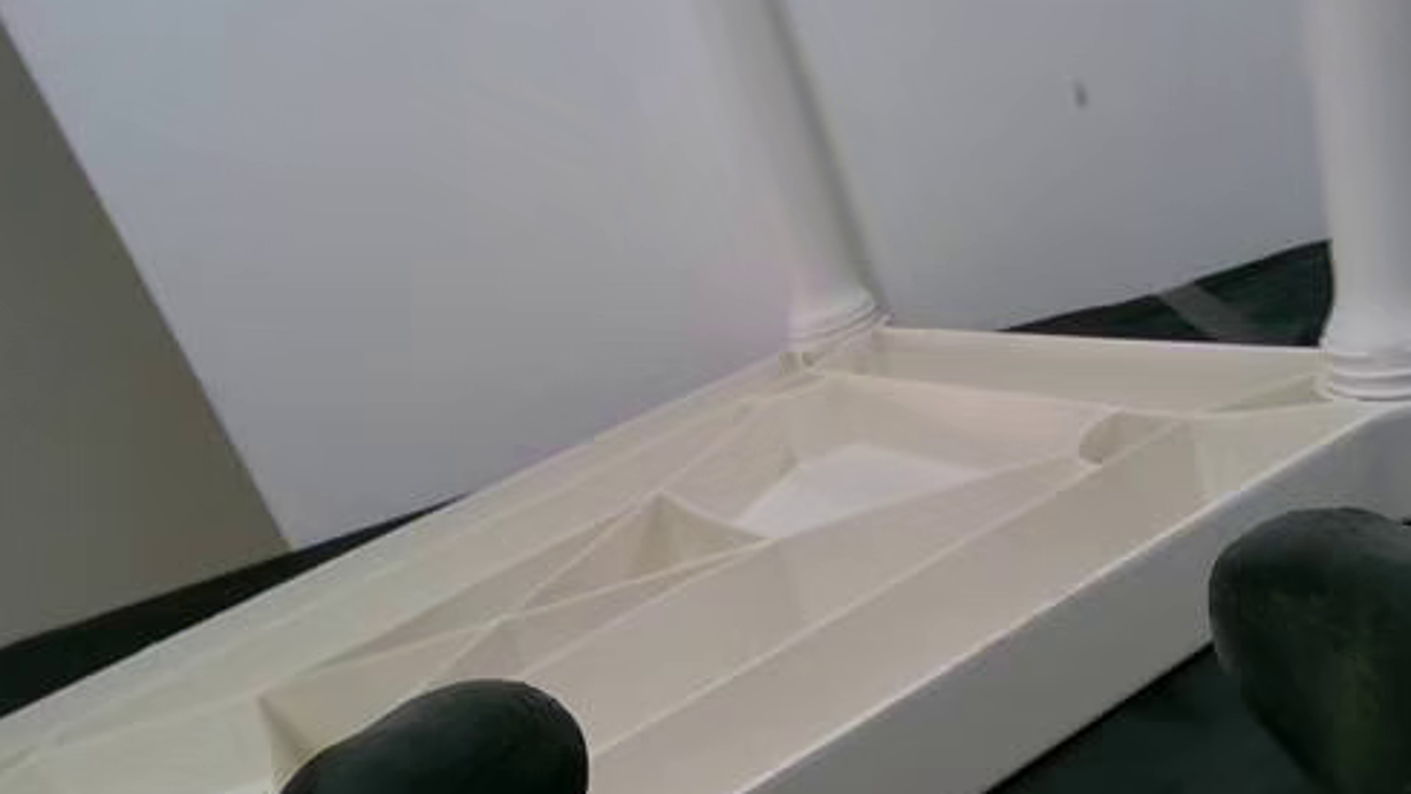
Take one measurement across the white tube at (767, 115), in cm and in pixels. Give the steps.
Actual span ≈ 3.7 cm
Edges: (737, 124), (813, 103)
Apparent span = sqrt((813 - 737)^2 + (124 - 103)^2) = 79 px
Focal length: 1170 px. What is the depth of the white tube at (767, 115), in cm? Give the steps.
Distance = focal length * actual span / apparent span = 1170 * 3.7 / 79 = 54.8 cm
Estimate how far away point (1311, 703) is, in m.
0.088
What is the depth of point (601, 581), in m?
0.363
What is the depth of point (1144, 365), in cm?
33.8
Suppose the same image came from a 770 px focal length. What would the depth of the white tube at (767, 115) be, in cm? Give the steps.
Distance = focal length * actual span / apparent span = 770 * 3.7 / 79 = 36.1 cm
